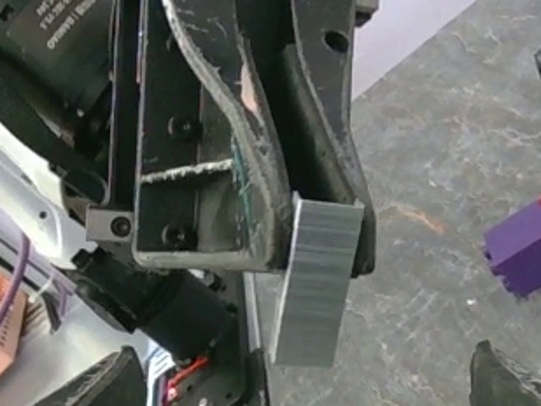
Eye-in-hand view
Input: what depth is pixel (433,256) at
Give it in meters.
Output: approx. 0.517 m
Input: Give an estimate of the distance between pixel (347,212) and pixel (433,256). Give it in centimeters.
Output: approx. 39.2 cm
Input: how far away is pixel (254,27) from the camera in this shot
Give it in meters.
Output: approx. 0.219 m
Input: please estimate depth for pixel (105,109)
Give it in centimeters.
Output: approx. 29.6 cm
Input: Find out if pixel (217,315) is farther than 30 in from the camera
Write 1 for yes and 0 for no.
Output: 0
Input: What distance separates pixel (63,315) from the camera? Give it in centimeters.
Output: approx. 92.2 cm
